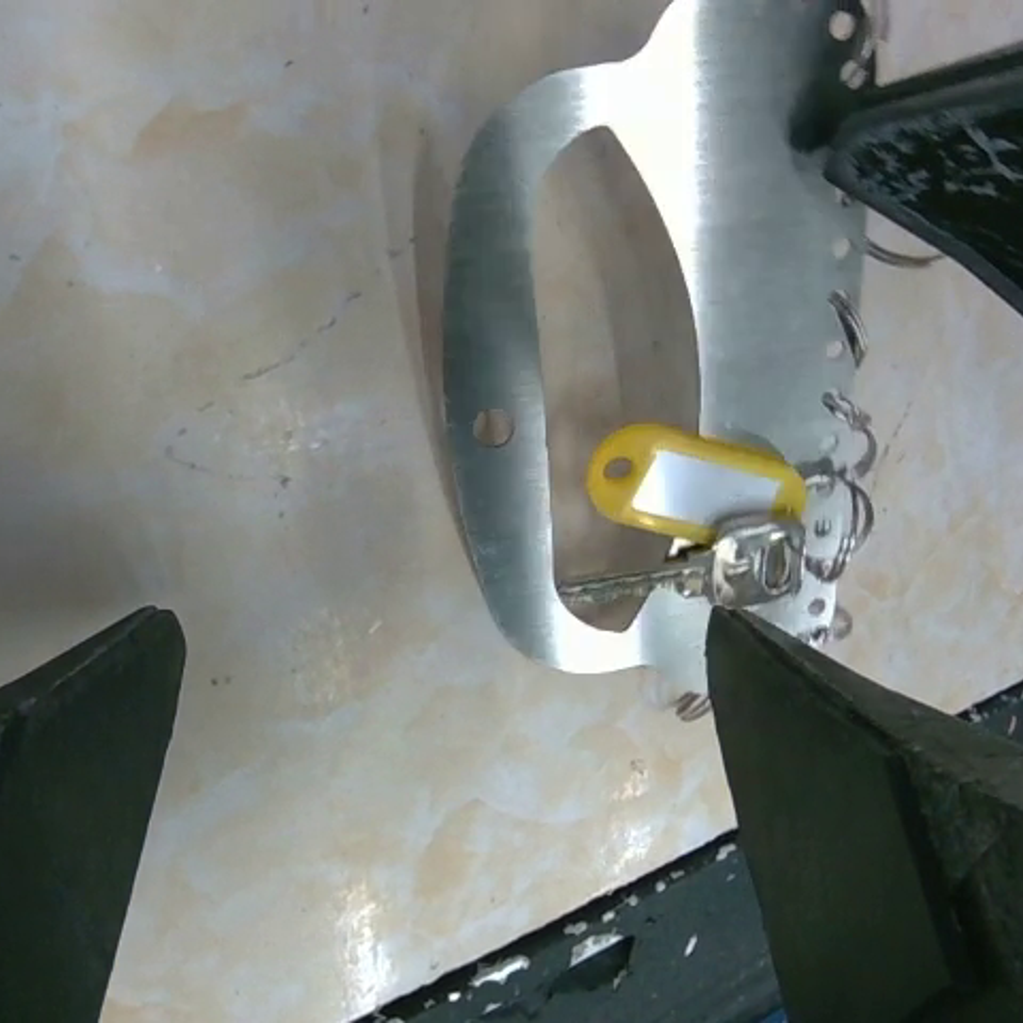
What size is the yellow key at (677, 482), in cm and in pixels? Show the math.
True span ≈ 4.7 cm
Opposite edges: (592, 462), (801, 513)
Span in pixels = √((801 - 592)² + (513 - 462)²) = 215 px
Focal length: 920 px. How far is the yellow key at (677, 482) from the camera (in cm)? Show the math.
Distance = focal length · true span / span in pixels = 920 · 4.7 / 215 = 20.1 cm
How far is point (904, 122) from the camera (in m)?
0.14
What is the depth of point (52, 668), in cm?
11.6
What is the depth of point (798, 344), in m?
0.18
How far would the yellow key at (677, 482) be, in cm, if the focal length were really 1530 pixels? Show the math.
Distance = focal length · true span / span in pixels = 1530 · 4.7 / 215 = 33.4 cm
